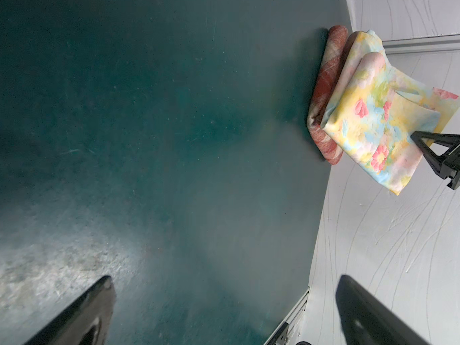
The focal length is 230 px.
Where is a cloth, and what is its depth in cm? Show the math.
Location: (380, 106)
Opposite edges: (346, 152), (405, 74)
Span in the image = sqrt((405 - 346)^2 + (152 - 74)^2) = 98 px
Real span ≈ 17.4 cm
Distance = focal length * real span / span in the image = 230 * 17.4 / 98 = 40.8 cm
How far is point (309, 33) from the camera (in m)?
0.355
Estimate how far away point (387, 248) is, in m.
0.613
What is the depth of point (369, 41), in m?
0.384
